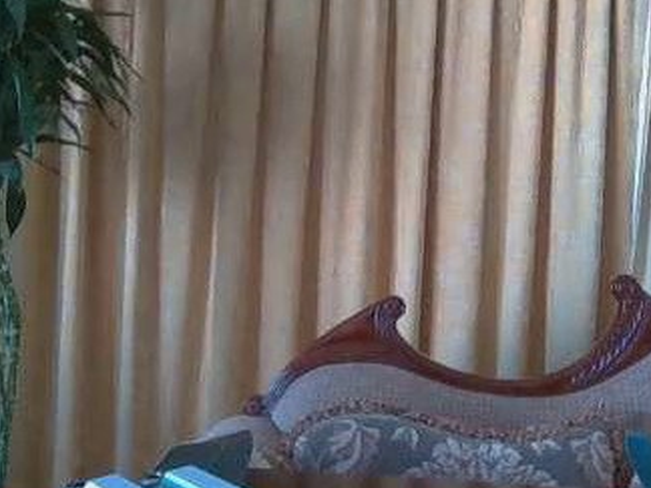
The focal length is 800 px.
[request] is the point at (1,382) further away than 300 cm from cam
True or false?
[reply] False.
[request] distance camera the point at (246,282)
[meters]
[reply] Approximately 2.508 m.
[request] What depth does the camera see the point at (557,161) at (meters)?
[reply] Approximately 2.345 m.
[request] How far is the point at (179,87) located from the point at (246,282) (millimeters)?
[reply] Approximately 635 mm.
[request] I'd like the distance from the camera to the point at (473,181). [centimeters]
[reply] Approximately 237.5 cm.
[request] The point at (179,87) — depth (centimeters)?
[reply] Approximately 250.8 cm.
